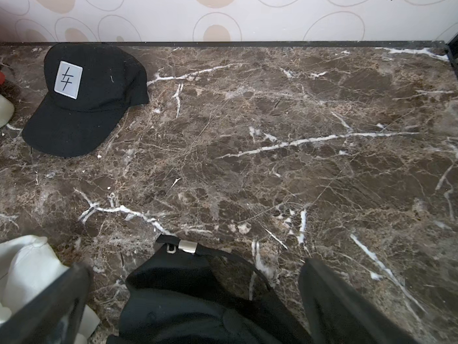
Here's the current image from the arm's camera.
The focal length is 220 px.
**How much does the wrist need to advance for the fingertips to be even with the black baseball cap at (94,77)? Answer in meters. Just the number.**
0.298

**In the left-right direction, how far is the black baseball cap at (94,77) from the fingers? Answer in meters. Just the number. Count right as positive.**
-0.168

